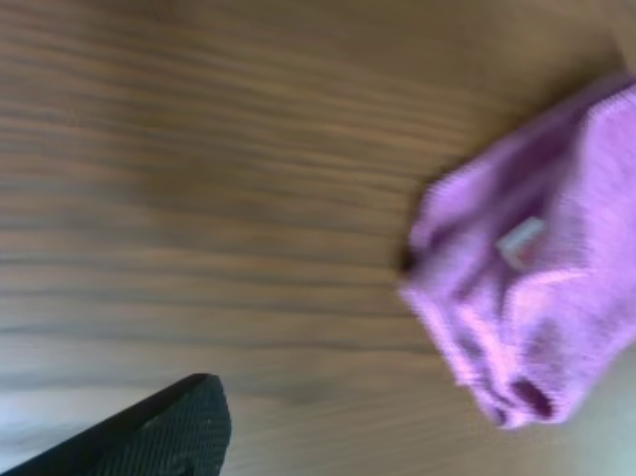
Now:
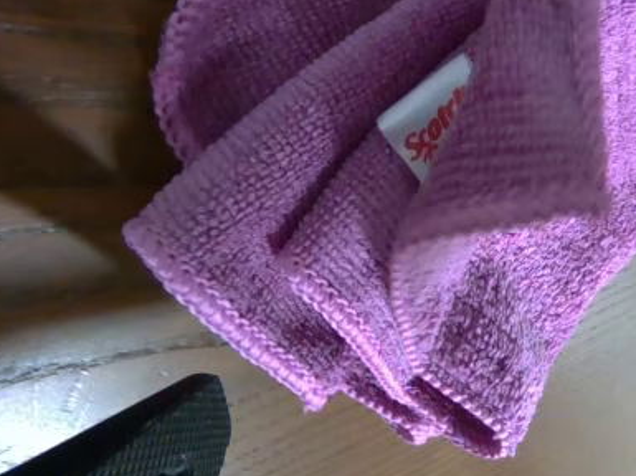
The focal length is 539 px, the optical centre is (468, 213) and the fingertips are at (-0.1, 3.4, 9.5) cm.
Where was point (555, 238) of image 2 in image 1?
[585, 312]
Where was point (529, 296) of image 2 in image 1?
[571, 341]
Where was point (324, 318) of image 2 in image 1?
[474, 332]
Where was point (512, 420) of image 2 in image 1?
[563, 397]
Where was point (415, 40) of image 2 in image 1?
[516, 212]
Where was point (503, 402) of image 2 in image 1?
[557, 386]
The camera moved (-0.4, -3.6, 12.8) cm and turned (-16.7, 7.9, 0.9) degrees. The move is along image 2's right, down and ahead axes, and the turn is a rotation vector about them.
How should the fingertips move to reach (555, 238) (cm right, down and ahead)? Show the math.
Same point in image 1: (585, 312)
Lens distortion: small
Without the rotation = (585, 312) rotated by (16.7, -7.9, -0.9) degrees = (508, 152)
Disparity in y = 152 − 238 = -86 px
Pixels from centre = 152 − 213 = -61 px
Depth = (focal length × move down − pixels from centre × move ahead) ÷ disparity = (539 × (-3.6) − (-61) × 12.8) ÷ (-86) = (-1940.4 − (-780.8)) ÷ (-86) = -1159.6 ÷ (-86) = 13.5 cm
Right of the camera = (x − centre x) × depth ÷ focal length = (555 − 468) × 13.5 ÷ 539 = 2.2 cm
Down from the camera = (y − centre y) × depth ÷ focal length = (238 − 213) × 13.5 ÷ 539 = 0.6 cm
From the fingertips = (right, down, depth) − fingertips = (2.2, 0.6, 13.5) − (-0.1, 3.4, 9.5) = (2.3, -2.8, 4.0) cm
Is that point where the fingertips would close? no
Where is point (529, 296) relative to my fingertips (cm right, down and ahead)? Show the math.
Same point in image 1: (571, 341)
Lens distortion: small
Without the rotation = (571, 341) rotated by (16.7, -7.9, -0.9) degrees = (494, 180)
Disparity in y = 180 − 296 = -116 px
Pixels from centre = 180 − 213 = -33 px
Depth = (focal length × move down − pixels from centre × move ahead) ÷ disparity = (539 × (-3.6) − (-33) × 12.8) ÷ (-116) = (-1940.4 − (-422.4)) ÷ (-116) = -1518 ÷ (-116) = 13.1 cm
Right of the camera = (x − centre x) × depth ÷ focal length = (529 − 468) × 13.1 ÷ 539 = 1.5 cm
Down from the camera = (y − centre y) × depth ÷ focal length = (296 − 213) × 13.1 ÷ 539 = 2.0 cm
From the fingertips = (right, down, depth) − fingertips = (1.5, 2.0, 13.1) − (-0.1, 3.4, 9.5) = (1.6, -1.4, 3.6) cm
Is that point where the fingertips would close? no
